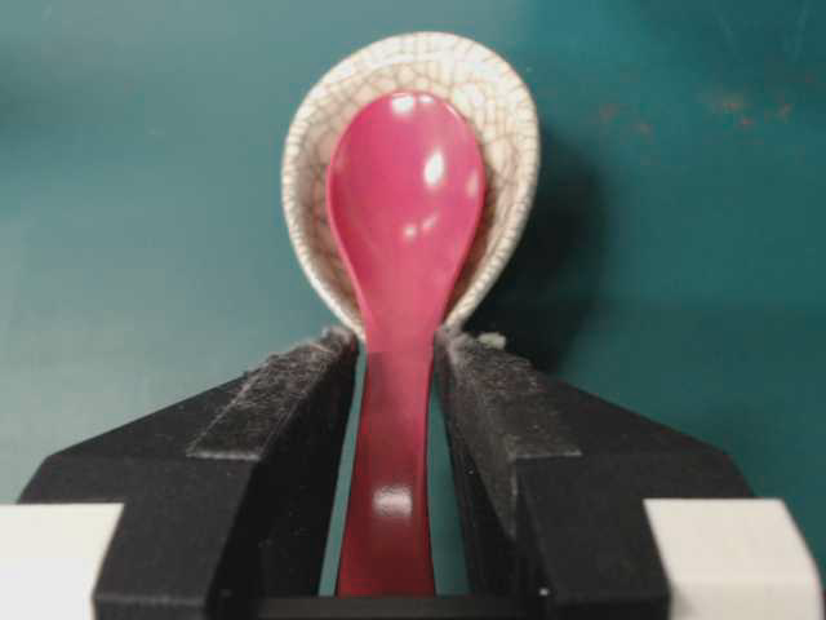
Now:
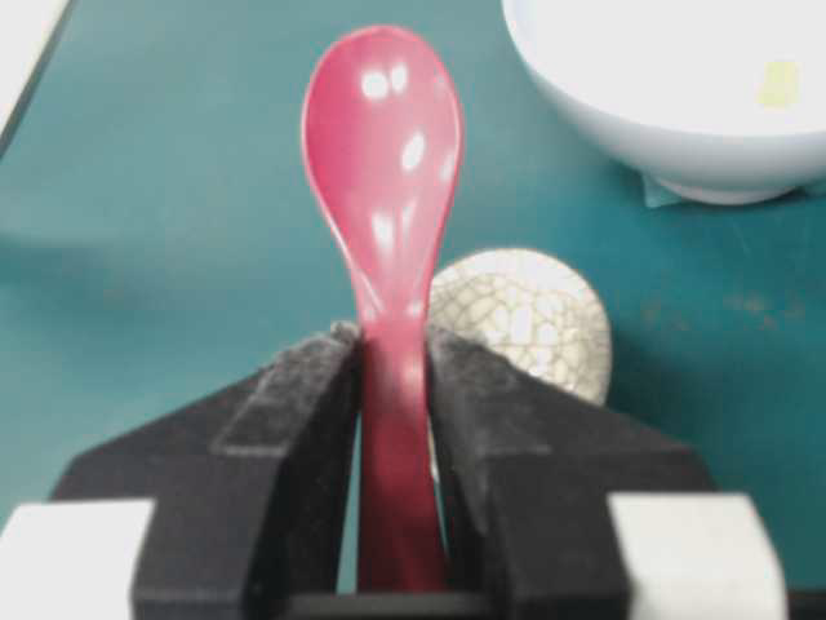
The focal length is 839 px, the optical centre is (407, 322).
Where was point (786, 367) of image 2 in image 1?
[763, 178]
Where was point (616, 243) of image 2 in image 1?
[574, 29]
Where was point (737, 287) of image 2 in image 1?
[715, 82]
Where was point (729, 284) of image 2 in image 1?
[706, 79]
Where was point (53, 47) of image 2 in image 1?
out of view
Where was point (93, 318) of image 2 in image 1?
out of view
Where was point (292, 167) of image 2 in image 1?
out of view
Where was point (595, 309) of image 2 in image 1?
[531, 101]
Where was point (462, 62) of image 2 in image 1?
out of view
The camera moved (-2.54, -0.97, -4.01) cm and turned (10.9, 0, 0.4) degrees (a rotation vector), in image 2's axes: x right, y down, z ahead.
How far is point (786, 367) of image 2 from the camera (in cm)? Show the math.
Same point in image 1: (763, 178)
Lens distortion: small
Without the rotation = (763, 178) rotated by (-10.9, 0, -0.4) degrees = (757, 337)
Disparity in y = 337 - 367 = -30 px
Pixels from centre = 337 - 322 = 15 px
Depth = (focal length * move down - pixels from centre * move ahead) / disparity = (839 * (-0.97) - 15 * (-4.01)) / (-30) = (-813.83 - (-60.15)) / (-30) = -753.68 / (-30) = 25.1 cm
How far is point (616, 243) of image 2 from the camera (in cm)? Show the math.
Same point in image 1: (574, 29)
Lens distortion: small
Without the rotation = (574, 29) rotated by (-10.9, 0, -0.4) degrees = (565, 198)
Disparity in x = 565 - 616 = -51 px
Pixels from centre = 565 - 407 = 158 px
Depth = (focal length * move right - pixels from centre * move ahead) / disparity = (839 * (-2.54) - 158 * (-4.01)) / (-51) = (-2131.06 - (-633.58)) / (-51) = -1497.48 / (-51) = 29.4 cm
